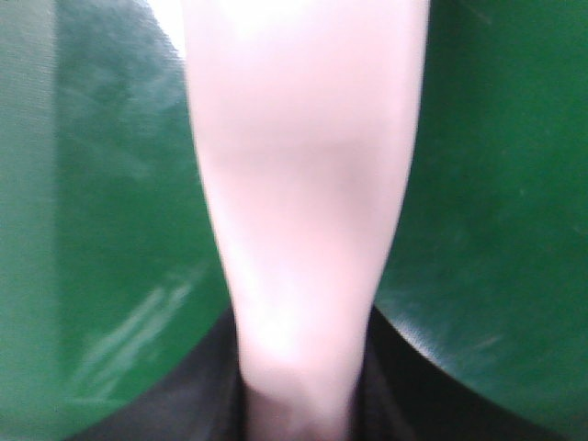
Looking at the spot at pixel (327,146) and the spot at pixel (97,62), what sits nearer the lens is the spot at pixel (327,146).
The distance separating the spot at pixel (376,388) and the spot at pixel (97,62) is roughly 5.6 inches.
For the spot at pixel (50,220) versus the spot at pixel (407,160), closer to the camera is the spot at pixel (407,160).
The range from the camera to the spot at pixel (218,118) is 3.1 inches.
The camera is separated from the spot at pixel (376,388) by 2.8 inches.
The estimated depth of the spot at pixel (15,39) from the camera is 6.2 inches.
